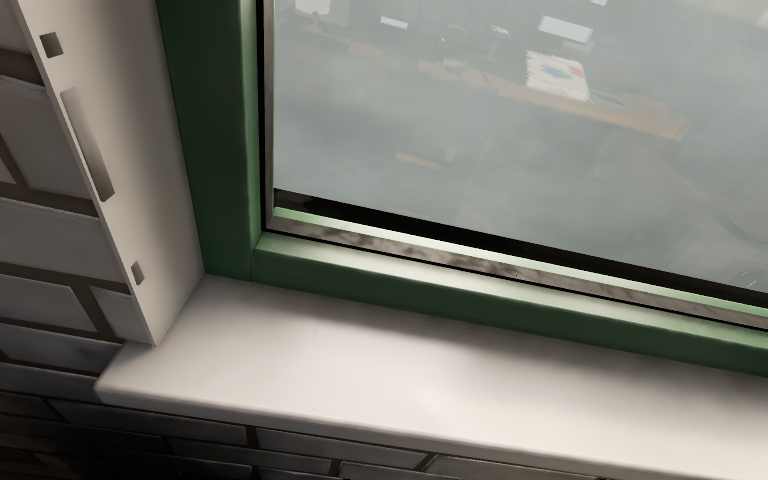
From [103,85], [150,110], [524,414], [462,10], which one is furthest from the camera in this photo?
[462,10]

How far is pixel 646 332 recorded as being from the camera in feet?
1.229

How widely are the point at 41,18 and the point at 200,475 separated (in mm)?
627

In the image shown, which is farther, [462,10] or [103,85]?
[462,10]

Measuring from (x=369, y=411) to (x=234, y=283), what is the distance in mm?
186

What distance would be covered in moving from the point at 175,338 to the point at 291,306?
0.103 m

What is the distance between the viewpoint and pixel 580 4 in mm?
1545

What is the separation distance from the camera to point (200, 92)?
0.233 meters

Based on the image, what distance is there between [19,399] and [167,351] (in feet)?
0.854

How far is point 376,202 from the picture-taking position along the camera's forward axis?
7.577 feet

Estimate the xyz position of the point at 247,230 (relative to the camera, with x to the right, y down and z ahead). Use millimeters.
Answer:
(-124, -9, 312)

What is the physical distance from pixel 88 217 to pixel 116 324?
0.111 m

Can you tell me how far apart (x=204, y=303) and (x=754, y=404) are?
60.5cm

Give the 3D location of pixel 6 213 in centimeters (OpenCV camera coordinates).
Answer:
(-22.4, -1.6, 20.4)

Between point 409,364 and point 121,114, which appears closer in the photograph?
point 121,114

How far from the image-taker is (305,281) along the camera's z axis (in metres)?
0.352

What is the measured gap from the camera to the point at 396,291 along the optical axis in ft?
1.163

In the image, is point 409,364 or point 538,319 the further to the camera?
point 538,319

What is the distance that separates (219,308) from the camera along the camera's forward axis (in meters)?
0.331

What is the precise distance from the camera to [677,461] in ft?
1.039

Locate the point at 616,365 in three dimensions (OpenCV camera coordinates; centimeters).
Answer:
(26.1, 14.1, 38.5)

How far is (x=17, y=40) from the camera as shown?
0.140m

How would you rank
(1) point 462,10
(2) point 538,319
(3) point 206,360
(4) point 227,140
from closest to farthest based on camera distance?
(4) point 227,140
(3) point 206,360
(2) point 538,319
(1) point 462,10
